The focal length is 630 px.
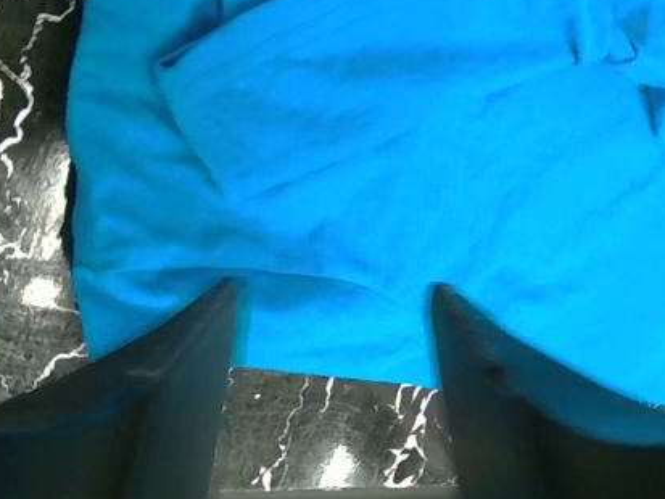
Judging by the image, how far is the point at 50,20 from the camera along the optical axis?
6.85 inches

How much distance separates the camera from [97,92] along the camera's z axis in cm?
18.1

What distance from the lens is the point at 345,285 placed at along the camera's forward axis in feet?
0.85

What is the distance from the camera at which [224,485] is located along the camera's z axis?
0.947ft

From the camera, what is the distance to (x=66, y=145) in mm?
192

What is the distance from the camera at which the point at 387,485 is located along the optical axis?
349 mm

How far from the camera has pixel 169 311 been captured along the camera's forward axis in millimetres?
210

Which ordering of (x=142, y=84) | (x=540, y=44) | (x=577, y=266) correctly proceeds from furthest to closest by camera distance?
(x=577, y=266), (x=540, y=44), (x=142, y=84)

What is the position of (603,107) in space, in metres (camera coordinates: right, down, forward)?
(0.128, -0.068, 0.291)

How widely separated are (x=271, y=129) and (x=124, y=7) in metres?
0.06

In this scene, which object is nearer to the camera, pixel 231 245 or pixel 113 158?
pixel 113 158

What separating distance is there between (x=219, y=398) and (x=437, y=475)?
27.9 centimetres

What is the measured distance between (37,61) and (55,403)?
13.5cm

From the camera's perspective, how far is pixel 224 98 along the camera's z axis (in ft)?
0.66

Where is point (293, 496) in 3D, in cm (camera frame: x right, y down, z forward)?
(-1.9, 12.2, 31.6)

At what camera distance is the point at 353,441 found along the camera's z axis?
319 millimetres

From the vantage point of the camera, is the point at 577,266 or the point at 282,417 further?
the point at 577,266

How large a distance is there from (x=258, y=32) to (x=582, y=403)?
0.515 feet

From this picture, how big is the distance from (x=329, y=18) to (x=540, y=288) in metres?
0.19

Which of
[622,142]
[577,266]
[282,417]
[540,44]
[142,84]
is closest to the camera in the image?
[142,84]

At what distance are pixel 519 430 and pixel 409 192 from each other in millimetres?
192

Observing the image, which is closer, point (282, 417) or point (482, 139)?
point (482, 139)

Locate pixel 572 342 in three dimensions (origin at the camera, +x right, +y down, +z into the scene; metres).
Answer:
(0.140, 0.054, 0.368)
